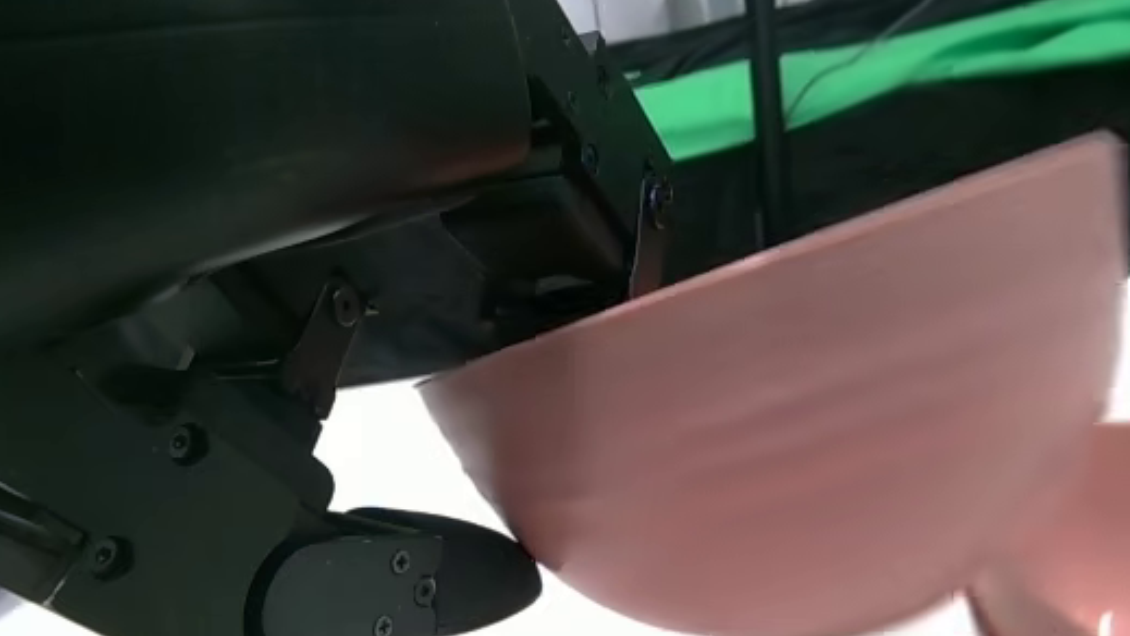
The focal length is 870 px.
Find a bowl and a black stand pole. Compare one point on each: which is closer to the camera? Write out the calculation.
Bowl: pixel (769, 454), depth ≈ 10.0 cm
Black stand pole: pixel (769, 175), depth ≈ 74.5 cm
Comparison: 10.0 < 74.5
Closer: bowl
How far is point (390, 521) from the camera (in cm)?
11.7
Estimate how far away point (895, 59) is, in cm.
75.2
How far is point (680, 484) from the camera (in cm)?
10.4
